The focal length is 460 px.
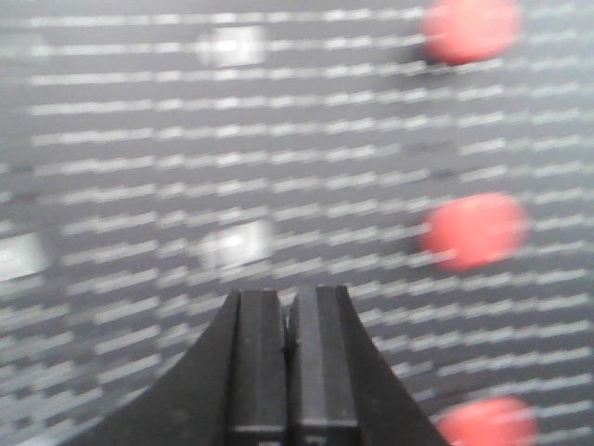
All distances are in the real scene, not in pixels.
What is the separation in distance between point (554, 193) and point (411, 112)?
0.102 meters

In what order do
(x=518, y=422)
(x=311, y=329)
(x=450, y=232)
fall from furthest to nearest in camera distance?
(x=518, y=422) → (x=450, y=232) → (x=311, y=329)

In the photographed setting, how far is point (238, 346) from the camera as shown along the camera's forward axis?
0.089 meters

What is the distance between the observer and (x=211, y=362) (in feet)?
0.254

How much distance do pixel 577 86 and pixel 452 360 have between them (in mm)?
185

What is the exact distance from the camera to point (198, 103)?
26.6 cm

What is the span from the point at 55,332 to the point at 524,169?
0.292 meters

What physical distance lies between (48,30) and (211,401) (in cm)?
26.1

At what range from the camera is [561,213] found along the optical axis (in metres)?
0.283

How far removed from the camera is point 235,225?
0.876 feet

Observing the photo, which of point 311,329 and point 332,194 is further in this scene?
point 332,194

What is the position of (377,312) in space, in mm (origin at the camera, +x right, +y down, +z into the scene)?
(54, 65, 273)

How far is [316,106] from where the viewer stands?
271 millimetres

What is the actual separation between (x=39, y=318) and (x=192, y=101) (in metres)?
0.150

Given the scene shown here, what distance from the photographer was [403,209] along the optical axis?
0.275 m

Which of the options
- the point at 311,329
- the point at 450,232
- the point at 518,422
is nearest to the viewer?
the point at 311,329

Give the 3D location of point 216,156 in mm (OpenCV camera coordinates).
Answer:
(-41, -28, 266)

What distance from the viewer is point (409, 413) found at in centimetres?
7.0

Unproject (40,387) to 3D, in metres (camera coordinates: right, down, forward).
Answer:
(-0.139, 0.104, 0.260)

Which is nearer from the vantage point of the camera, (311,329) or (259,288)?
(311,329)

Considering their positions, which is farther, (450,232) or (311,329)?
(450,232)

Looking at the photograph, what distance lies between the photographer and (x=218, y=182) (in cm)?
26.6

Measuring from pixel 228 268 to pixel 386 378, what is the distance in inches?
7.72
